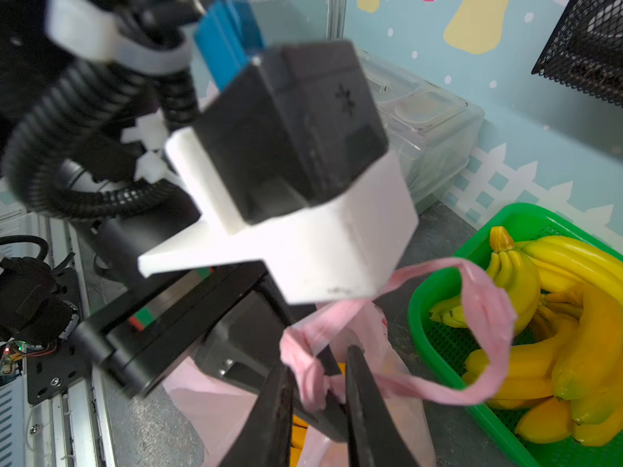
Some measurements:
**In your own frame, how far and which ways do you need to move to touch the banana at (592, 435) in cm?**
right by 30.8, down by 23.8, forward by 10.4

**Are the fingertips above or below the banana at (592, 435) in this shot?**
above

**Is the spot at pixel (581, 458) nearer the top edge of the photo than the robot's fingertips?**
no

